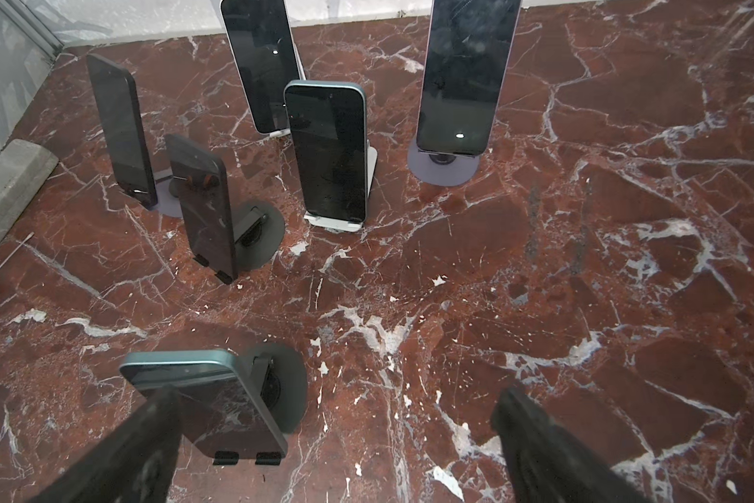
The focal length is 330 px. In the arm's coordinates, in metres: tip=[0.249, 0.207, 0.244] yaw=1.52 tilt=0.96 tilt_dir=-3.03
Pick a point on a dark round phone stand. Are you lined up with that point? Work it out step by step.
Dark round phone stand: at (437, 169)
Spot straight below the gripper: (387, 399)
Error right in the picture ≈ 0.078 m
Error up in the picture ≈ 0.227 m
Picture right, in the arm's axes = (cos(yaw), sin(yaw)) = (cos(1.52), sin(1.52)) = (0.051, 0.999)
Picture up, in the arm's axes = (-sin(yaw), cos(yaw)) = (-0.999, 0.051)
Move = error right * picture right + error up * picture up = 0.078 * (0.051, 0.999) + 0.227 * (-0.999, 0.051) = (-0.223, 0.089) m
Target = tip + move = (0.249, 0.207) + (-0.223, 0.089) = (0.026, 0.296) m
Distance to move = sqrt((-0.223)^2 + 0.089^2) = 0.240 m
Lined up (within 0.02 m)? 0.240 >= 0.02, so no
